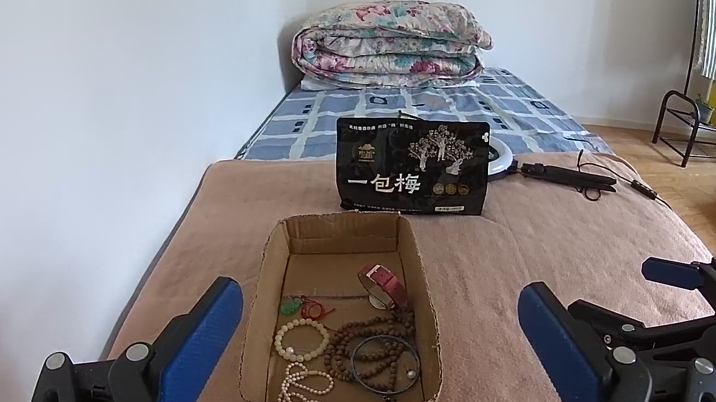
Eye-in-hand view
Q1. Measured lengthwise in real life, which is shorter, the red watch at (384, 282) or the black snack bag at (413, 168)?
A. the red watch
B. the black snack bag
A1. A.

Q2. Is the black snack bag at (413, 168) to the right of the open cardboard box at (262, 279) or to the left of it, in the image?
A. right
B. left
A2. A.

Q3. which direction does the red watch at (384, 282) need to be dragged to reach the open cardboard box at (262, 279), right or left?
A. right
B. left
A3. B.

Q4. The red watch at (384, 282) is where the black snack bag at (413, 168) needs to go. Does it have to move closer to the camera or farther from the camera?
A. closer
B. farther
A4. A.

